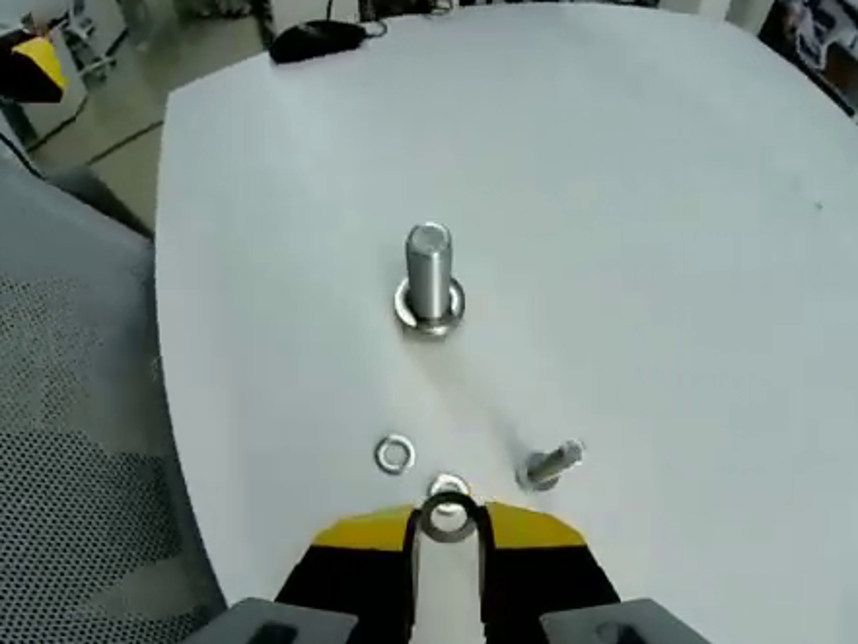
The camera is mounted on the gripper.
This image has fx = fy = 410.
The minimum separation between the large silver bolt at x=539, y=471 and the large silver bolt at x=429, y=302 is 7 cm.
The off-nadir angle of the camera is 28°.
